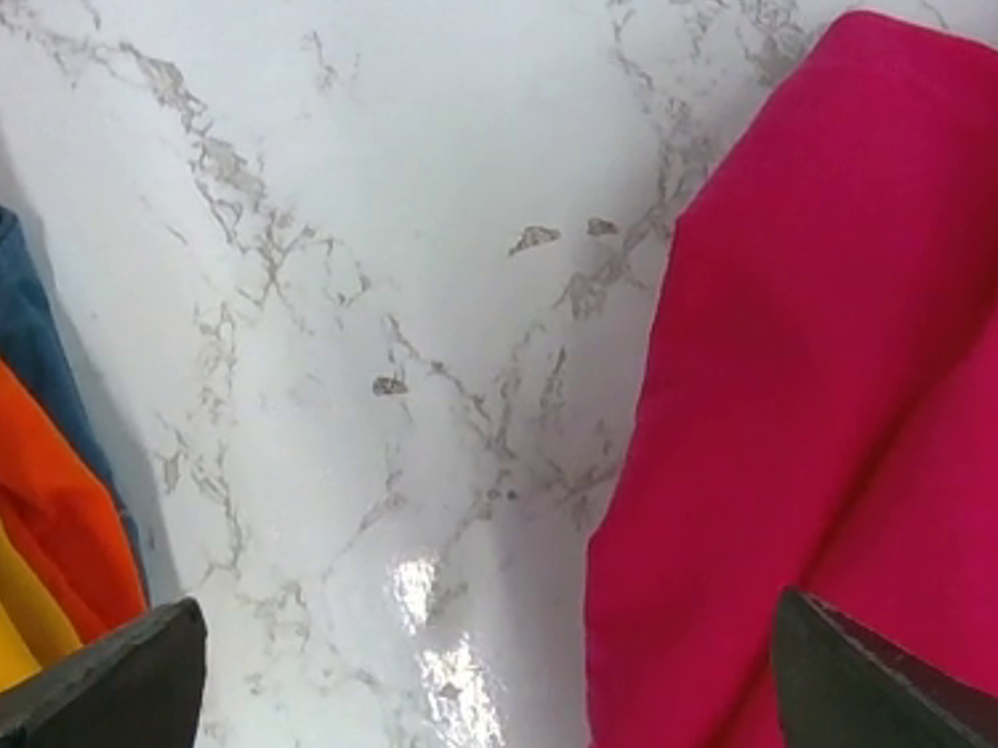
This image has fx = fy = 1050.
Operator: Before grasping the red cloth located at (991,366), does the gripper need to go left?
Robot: no
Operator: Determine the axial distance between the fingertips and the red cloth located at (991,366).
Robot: 83 millimetres
